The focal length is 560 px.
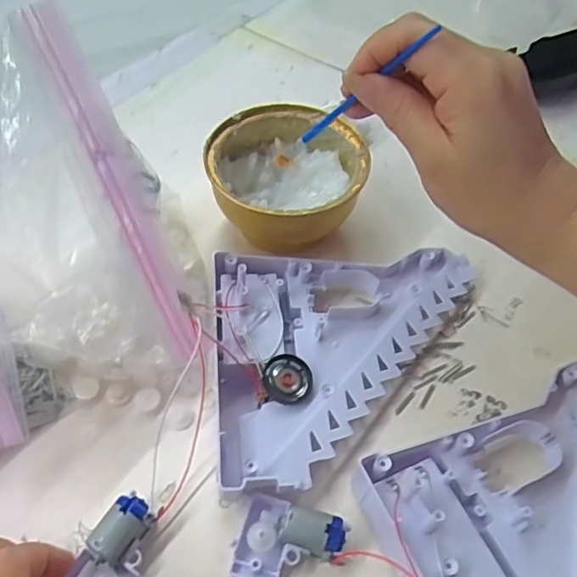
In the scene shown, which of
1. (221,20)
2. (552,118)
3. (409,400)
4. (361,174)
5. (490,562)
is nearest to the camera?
(490,562)

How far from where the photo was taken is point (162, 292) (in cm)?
28.2

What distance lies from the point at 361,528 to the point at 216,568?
7.0cm

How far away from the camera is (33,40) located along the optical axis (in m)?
0.254

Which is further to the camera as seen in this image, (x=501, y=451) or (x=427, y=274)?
(x=427, y=274)

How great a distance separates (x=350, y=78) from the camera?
0.866 ft

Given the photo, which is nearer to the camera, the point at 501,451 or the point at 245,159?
the point at 501,451

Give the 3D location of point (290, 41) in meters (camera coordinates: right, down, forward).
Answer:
(0.002, -0.229, 0.516)

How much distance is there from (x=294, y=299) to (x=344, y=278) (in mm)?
33

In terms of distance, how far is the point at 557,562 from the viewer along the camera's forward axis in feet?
0.808

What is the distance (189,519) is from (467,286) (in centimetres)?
21.4

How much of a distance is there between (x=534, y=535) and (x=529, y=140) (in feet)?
0.580

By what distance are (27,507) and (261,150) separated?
0.255 meters

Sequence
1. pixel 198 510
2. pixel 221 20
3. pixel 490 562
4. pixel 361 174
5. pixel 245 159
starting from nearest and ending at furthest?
pixel 490 562 → pixel 198 510 → pixel 361 174 → pixel 245 159 → pixel 221 20

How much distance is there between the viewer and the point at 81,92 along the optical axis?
10.33 inches

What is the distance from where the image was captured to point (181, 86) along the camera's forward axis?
474mm

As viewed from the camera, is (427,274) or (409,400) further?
(427,274)

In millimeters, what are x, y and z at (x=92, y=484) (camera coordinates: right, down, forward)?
(-96, 96, 274)

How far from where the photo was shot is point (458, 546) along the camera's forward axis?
0.800ft

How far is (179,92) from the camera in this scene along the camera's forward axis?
46.9cm

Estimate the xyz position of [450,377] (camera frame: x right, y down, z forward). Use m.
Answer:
(0.091, 0.050, 0.315)

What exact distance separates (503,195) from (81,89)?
7.87 inches

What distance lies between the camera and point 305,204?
1.191ft
